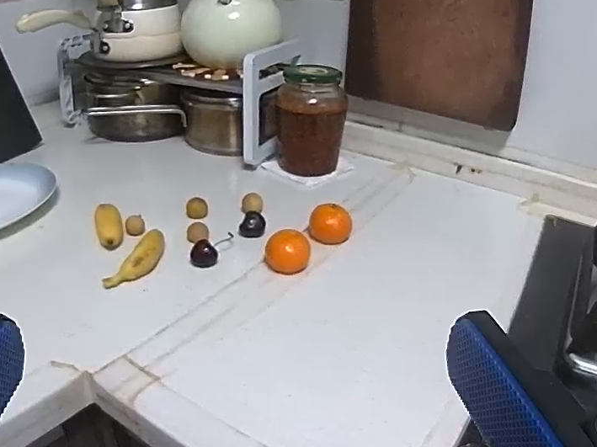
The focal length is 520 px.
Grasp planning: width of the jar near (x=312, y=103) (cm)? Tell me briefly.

The real-world width of the jar near (x=312, y=103) is close to 9.2cm.

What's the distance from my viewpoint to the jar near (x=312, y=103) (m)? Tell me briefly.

The jar near (x=312, y=103) is at a depth of 0.694m.

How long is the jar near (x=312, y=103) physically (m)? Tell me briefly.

Based on the photo, the length of the jar near (x=312, y=103) is estimated at 0.155m.

